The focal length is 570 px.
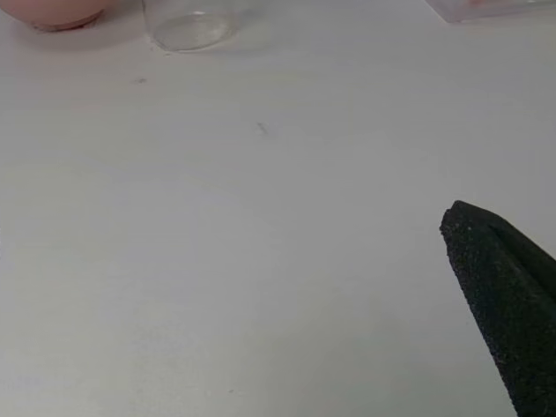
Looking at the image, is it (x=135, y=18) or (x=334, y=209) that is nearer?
(x=334, y=209)

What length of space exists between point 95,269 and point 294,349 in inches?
4.36

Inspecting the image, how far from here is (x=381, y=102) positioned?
388mm

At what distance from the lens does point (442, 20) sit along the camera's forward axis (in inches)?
18.39

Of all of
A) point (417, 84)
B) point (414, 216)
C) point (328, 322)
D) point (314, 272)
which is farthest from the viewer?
point (417, 84)

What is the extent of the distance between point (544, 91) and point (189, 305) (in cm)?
27.0

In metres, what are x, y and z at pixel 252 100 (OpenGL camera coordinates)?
(-0.019, 0.073, -0.393)

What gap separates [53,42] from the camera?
1.535 ft

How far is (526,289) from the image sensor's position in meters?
0.099

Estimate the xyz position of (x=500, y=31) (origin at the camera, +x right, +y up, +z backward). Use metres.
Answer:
(0.158, 0.128, -0.451)

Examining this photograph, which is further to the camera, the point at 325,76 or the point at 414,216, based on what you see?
the point at 325,76

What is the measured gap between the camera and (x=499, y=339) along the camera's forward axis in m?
0.107

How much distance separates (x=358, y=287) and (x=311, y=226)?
4.6 centimetres

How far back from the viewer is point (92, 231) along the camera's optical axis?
304 mm

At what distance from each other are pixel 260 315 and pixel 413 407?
75 millimetres

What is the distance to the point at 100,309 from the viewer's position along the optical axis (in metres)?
0.264

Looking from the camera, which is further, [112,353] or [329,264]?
[329,264]

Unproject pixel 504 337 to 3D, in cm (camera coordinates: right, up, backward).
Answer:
(3.9, -2.2, -10.5)

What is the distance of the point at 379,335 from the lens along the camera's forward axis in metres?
0.257

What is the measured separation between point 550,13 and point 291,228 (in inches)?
11.60

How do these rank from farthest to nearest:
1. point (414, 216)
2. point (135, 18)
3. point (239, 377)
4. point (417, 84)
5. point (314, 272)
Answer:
point (135, 18), point (417, 84), point (414, 216), point (314, 272), point (239, 377)

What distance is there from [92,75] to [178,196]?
0.532 ft

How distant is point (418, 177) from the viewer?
335mm
